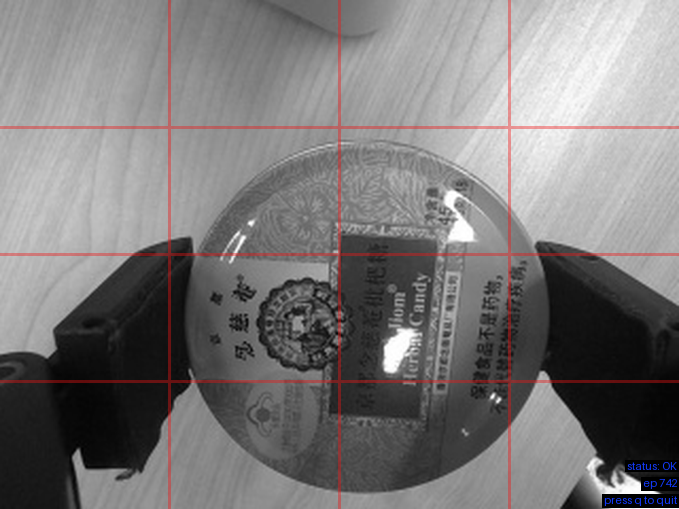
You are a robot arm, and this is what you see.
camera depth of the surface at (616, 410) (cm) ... 7.3
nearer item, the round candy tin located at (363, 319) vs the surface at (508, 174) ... round candy tin located at (363, 319)
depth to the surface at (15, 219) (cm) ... 20.0
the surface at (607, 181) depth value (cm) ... 19.1
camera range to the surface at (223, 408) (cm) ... 8.9
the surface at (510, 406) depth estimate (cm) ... 8.9
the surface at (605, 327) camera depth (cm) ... 7.5
